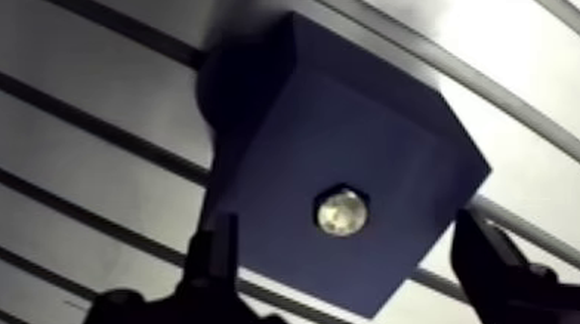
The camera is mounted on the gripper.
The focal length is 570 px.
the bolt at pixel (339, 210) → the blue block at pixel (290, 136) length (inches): 1.2
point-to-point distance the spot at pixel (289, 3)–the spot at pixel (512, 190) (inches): 5.5
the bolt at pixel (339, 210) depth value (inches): 7.2
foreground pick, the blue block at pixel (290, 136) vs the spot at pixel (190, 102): blue block at pixel (290, 136)
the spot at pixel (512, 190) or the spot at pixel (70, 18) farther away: spot at pixel (512, 190)
